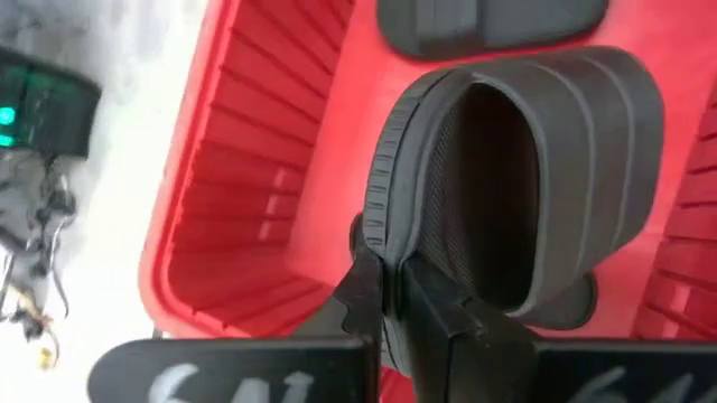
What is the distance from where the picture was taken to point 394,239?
3.93 inches

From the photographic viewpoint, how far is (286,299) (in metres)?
0.367

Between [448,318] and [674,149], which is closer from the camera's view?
[448,318]

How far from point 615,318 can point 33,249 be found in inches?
117.71

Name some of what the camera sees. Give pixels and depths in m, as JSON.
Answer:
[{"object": "sole", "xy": [379, 242], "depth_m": 0.101}]

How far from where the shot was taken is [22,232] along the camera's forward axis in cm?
227.3

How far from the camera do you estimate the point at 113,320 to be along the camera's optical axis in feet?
6.540

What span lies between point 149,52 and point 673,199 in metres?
2.341

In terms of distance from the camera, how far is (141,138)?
196.0cm

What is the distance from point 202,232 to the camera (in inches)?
12.98

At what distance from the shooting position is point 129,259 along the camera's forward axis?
1.959 meters

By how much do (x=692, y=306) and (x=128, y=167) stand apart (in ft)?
7.645

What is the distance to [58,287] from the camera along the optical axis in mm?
2197

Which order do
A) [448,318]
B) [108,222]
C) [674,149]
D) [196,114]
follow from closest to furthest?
[448,318] < [196,114] < [674,149] < [108,222]

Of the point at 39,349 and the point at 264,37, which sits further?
the point at 39,349

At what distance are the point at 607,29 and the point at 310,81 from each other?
32.2cm

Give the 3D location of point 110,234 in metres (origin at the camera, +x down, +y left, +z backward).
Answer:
(0.165, 1.416, -2.030)

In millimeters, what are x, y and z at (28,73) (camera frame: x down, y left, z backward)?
(-691, 1739, -1879)
